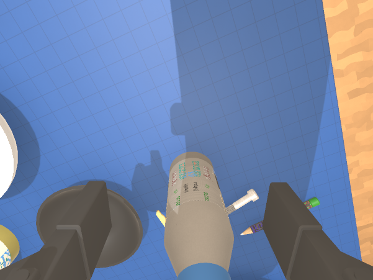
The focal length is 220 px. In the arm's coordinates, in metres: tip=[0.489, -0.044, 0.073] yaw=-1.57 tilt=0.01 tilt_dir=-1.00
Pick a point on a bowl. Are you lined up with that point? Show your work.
Bowl: at (119, 233)
Where the gripper would land: (183, 126)
Error right in the image ≈ -0.072 m
Error up in the image ≈ -0.126 m
Image right, in the arm's axes = (cos(yaw), sin(yaw)) = (cos(-1.57), sin(-1.57)) = (0.001, -1.000)
Image up, in the arm's axes = (-sin(yaw), cos(yaw)) = (1.000, 0.001)
Move = error right × image right + error up × image up = -0.072 × (0.001, -1.000) + (-0.126) × (1.000, 0.001) = (-0.126, 0.072) m
Target = tip + move = (0.489, -0.044) + (-0.126, 0.072) = (0.363, 0.028) m
Distance to move = √((-0.126)² + 0.072²) = 0.145 m
Lined up (within 0.02 m)? 0.145 ≥ 0.02, so no
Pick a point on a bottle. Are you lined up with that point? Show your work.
Bottle: at (197, 226)
Where the gripper would land: (183, 126)
Error right in the image ≈ 0.007 m
Error up in the image ≈ -0.030 m
Image right, in the arm's axes = (cos(yaw), sin(yaw)) = (cos(-1.57), sin(-1.57)) = (0.001, -1.000)
Image up, in the arm's axes = (-sin(yaw), cos(yaw)) = (1.000, 0.001)
Move = error right × image right + error up × image up = 0.007 × (0.001, -1.000) + (-0.030) × (1.000, 0.001) = (-0.030, -0.007) m
Target = tip + move = (0.489, -0.044) + (-0.030, -0.007) = (0.459, -0.051) m
Distance to move = √((-0.030)² + (-0.007)²) = 0.031 m
Lined up (within 0.02 m)? 0.031 ≥ 0.02, so no
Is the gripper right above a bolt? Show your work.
Bolt: at (243, 201)
Where the gripper would land: (183, 126)
Error right in the image ≈ 0.065 m
Error up in the image ≈ -0.081 m
Image right, in the arm's axes = (cos(yaw), sin(yaw)) = (cos(-1.57), sin(-1.57)) = (0.001, -1.000)
Image up, in the arm's axes = (-sin(yaw), cos(yaw)) = (1.000, 0.001)
Move = error right × image right + error up × image up = 0.065 × (0.001, -1.000) + (-0.081) × (1.000, 0.001) = (-0.081, -0.065) m
Target = tip + move = (0.489, -0.044) + (-0.081, -0.065) = (0.408, -0.109) m
Distance to move = √((-0.081)² + (-0.065)²) = 0.104 m
Lined up (within 0.02 m)? 0.104 ≥ 0.02, so no
